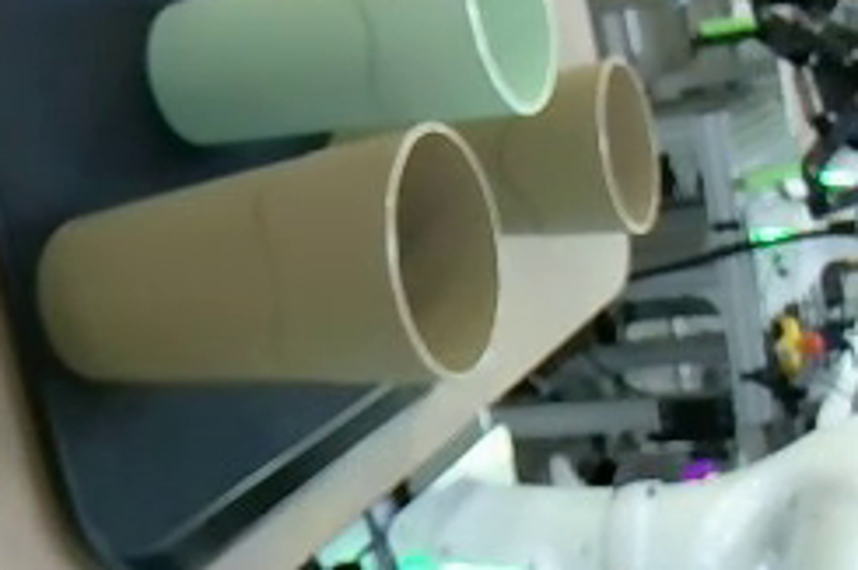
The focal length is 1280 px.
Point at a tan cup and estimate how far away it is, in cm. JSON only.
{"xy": [341, 264], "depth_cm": 39.2}
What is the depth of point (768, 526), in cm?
91.1
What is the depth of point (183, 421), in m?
0.550
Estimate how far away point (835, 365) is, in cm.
240.7
